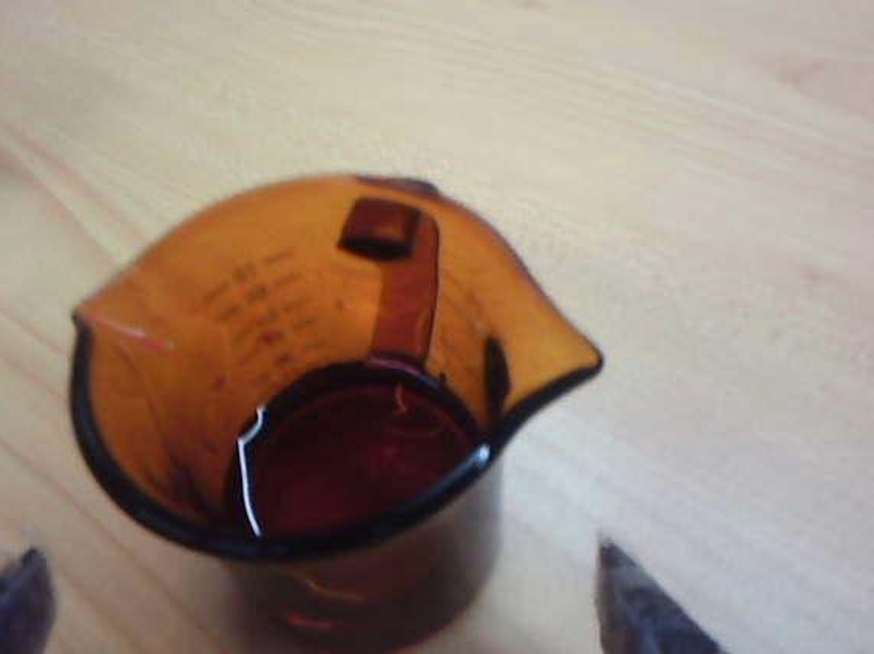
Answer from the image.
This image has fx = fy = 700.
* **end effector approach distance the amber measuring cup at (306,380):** 0.041 m.
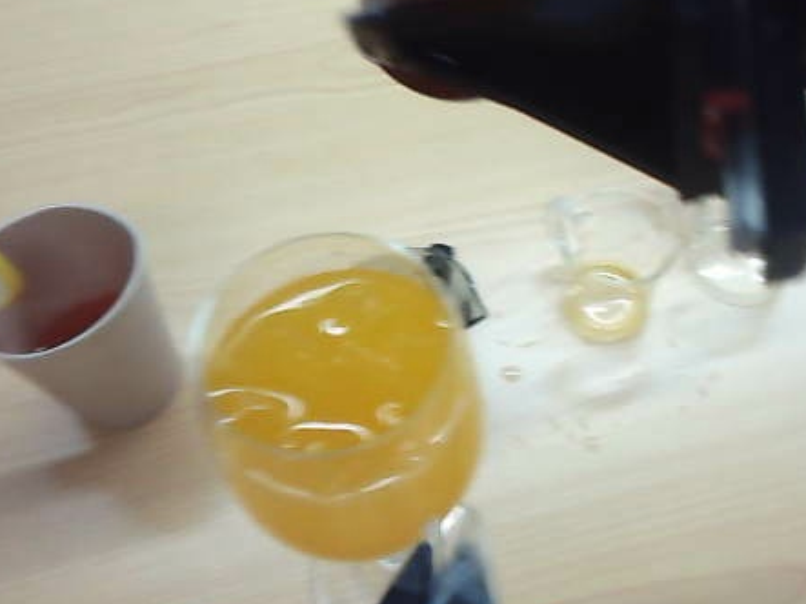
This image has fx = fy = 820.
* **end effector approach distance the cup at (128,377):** 0.226 m.
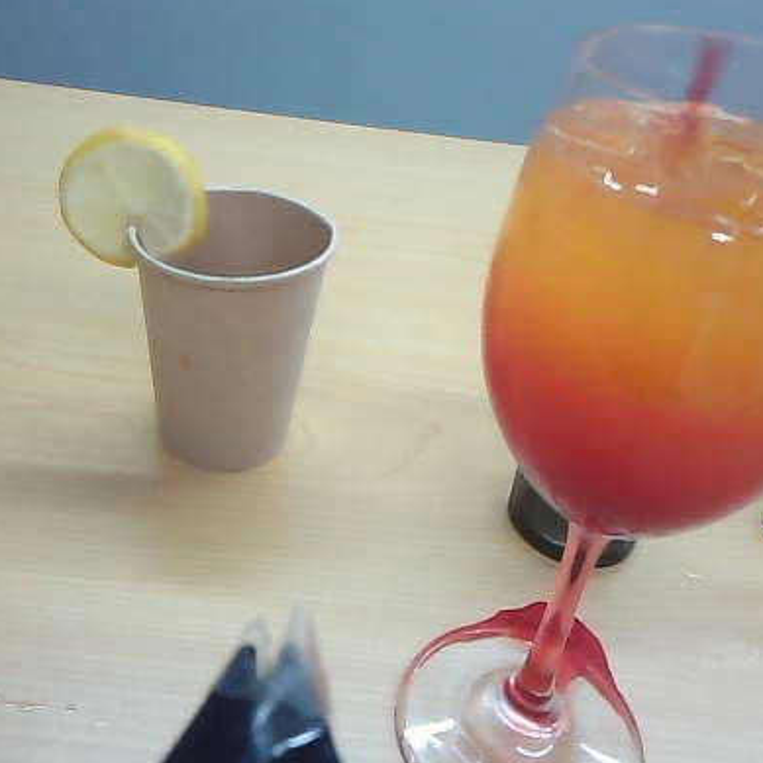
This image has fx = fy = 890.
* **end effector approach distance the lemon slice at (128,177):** 0.239 m.
